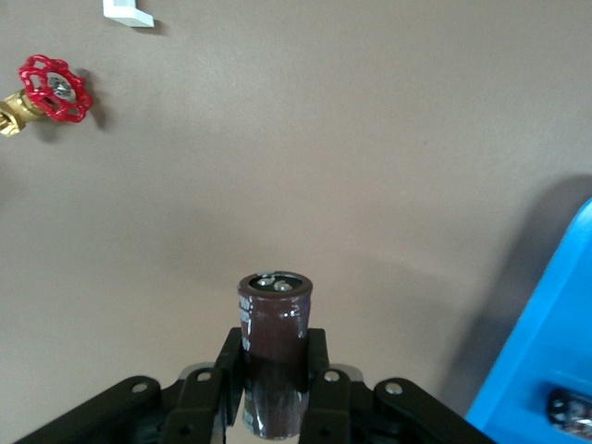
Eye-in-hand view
**Question:** How far off is the capacitor at 275,355 from whoever took this picture? Round it.
**Answer:** Approximately 5 inches

**Question:** Compute the depth of the surface at 332,336 in camera coordinates. Round it.
**Answer:** Approximately 12 inches

**Question:** From where this photo was taken, how far away is the surface at 551,159? Round it.
**Answer:** Approximately 10 inches

**Question:** Find the distance between the surface at 422,53 and the camera. Round it.
**Answer:** Approximately 10 inches

**Question:** In three-dimensional space, how far apart are the capacitor at 275,355 and the surface at 224,43? Round it.
**Answer:** Approximately 9 inches

**Question:** From the camera, how far is the surface at 224,43? Round it.
**Answer:** Approximately 11 inches

